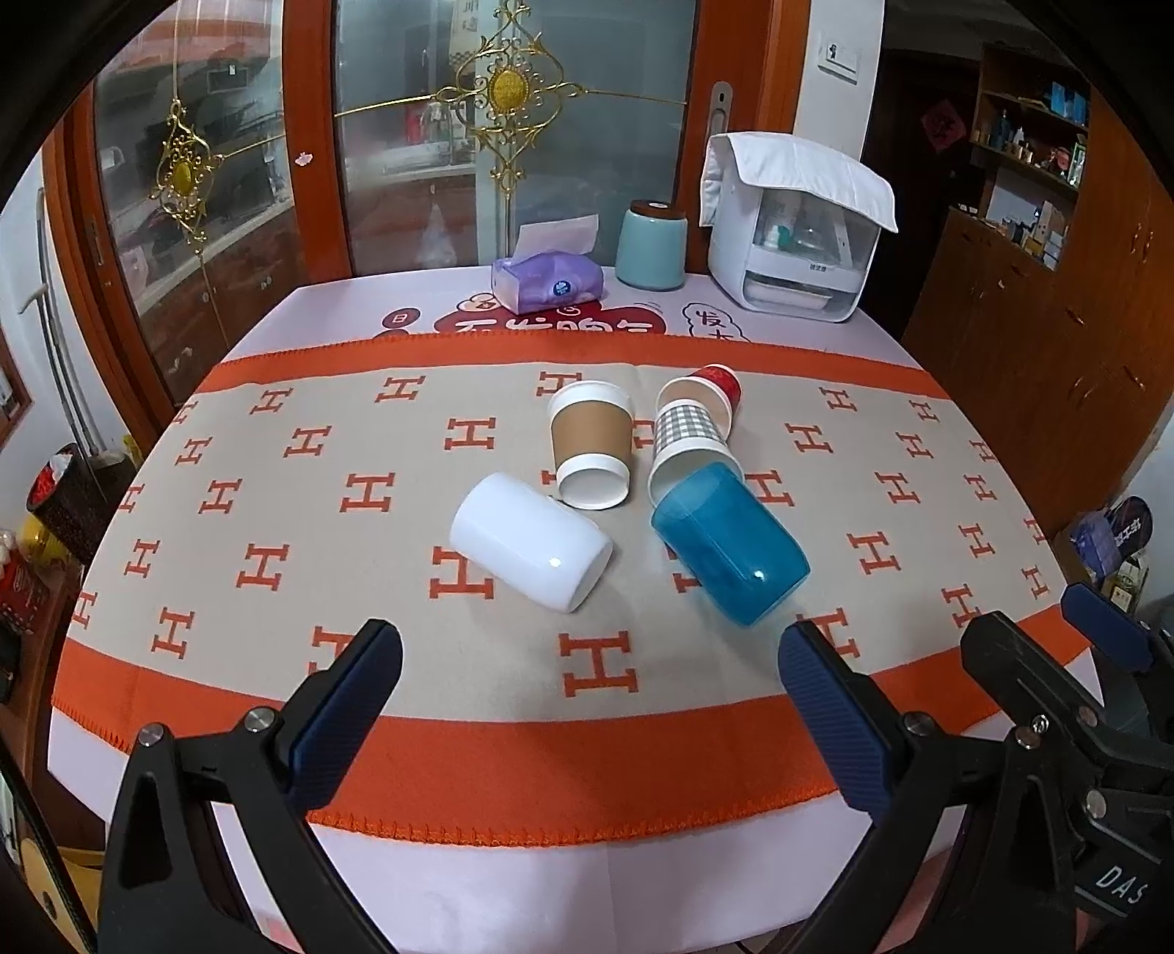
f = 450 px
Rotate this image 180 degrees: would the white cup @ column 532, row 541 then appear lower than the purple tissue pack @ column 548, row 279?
No.
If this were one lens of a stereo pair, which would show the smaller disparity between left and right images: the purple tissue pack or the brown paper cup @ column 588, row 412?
The purple tissue pack.
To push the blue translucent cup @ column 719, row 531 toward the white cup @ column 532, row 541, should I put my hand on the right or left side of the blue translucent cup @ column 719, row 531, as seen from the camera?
Right.
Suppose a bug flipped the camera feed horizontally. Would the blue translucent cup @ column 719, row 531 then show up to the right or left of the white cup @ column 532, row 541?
Left.
